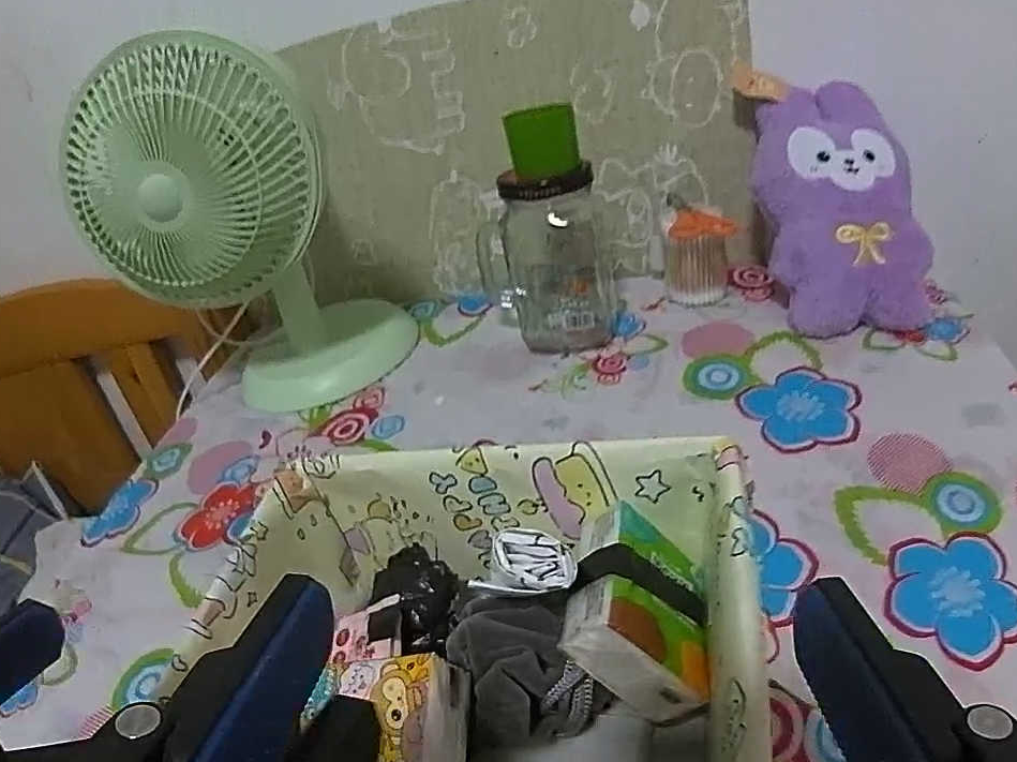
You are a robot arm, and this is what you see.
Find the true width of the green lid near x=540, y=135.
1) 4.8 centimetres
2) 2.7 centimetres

1

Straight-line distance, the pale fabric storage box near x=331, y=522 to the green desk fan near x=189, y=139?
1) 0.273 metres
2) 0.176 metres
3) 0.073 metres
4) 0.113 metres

1

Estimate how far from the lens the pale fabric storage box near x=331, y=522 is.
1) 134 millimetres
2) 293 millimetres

2

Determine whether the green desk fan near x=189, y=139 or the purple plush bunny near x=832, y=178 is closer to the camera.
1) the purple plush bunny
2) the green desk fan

2

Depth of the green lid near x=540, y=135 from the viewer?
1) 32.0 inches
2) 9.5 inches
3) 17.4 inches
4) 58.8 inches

3

